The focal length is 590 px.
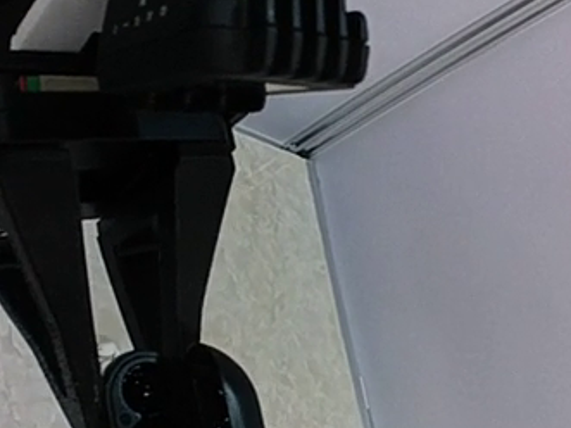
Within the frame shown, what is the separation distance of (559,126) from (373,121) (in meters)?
0.284

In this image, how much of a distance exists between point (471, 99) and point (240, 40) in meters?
0.711

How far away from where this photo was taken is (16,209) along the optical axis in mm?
132

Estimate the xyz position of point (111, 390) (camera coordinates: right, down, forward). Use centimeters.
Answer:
(-4.5, 4.5, 14.3)

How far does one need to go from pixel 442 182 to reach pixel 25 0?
654 mm

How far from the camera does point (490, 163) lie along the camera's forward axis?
70.4cm

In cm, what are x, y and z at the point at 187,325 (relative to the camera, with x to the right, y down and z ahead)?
(-2.7, 3.1, 16.0)

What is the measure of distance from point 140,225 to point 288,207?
24.59 inches

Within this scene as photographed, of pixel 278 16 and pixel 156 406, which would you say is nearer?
pixel 278 16

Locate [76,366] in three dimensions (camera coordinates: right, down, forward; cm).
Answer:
(-5.3, 3.8, 14.0)

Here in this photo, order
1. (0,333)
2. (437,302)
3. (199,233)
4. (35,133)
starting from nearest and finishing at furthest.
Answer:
(35,133) < (199,233) < (0,333) < (437,302)

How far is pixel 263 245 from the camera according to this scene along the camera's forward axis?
722 mm

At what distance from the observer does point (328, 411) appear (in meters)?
0.674

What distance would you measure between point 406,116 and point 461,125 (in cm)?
9.2

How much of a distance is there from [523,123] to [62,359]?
66.2 centimetres

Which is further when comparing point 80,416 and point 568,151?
point 568,151

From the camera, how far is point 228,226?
0.690m

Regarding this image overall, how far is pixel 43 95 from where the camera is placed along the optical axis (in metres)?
0.139

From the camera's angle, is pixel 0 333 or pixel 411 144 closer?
pixel 0 333

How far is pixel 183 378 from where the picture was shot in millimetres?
152

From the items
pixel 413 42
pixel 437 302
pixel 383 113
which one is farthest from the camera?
pixel 383 113

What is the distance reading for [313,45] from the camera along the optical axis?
92mm

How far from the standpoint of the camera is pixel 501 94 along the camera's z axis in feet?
2.339
